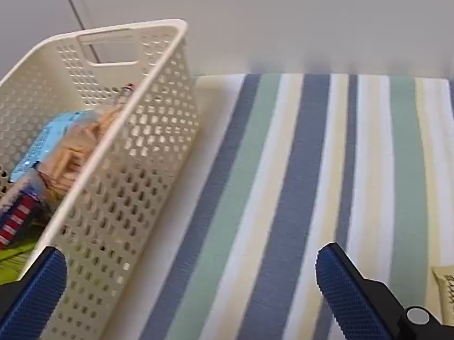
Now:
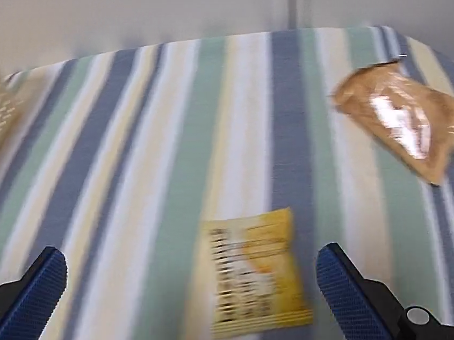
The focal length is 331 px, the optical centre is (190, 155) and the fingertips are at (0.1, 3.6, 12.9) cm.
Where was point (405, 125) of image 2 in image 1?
out of view
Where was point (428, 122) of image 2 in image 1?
out of view
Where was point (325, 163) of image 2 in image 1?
out of view
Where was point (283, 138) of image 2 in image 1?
out of view
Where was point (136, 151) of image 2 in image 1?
[356, 193]
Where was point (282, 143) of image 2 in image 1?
out of view
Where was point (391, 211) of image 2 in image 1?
out of view
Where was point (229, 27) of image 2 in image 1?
[410, 68]
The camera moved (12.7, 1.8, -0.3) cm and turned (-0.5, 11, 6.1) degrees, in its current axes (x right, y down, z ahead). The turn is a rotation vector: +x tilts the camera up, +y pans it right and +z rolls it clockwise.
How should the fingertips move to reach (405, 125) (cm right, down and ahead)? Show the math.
Match in image 1: out of view, so can't triangulate
Estimated depth ≈ 20.1 cm
Right of the camera ≈ 15.4 cm
Down from the camera ≈ -2.2 cm
From the fingertips = (right, down, depth) - fingertips = (15.4, -2.2, 20.1) - (0.1, 3.6, 12.9) = (15.3, -5.8, 7.2) cm
Would closing now pinch that exact spot? no
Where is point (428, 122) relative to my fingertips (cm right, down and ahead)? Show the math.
Match in image 1: out of view, so can't triangulate
Estimated depth ≈ 19.4 cm
Right of the camera ≈ 17.2 cm
Down from the camera ≈ -2.4 cm
From the fingertips = (right, down, depth) - fingertips = (17.2, -2.4, 19.4) - (0.1, 3.6, 12.9) = (17.1, -6.0, 6.5) cm
Would closing now pinch that exact spot? no
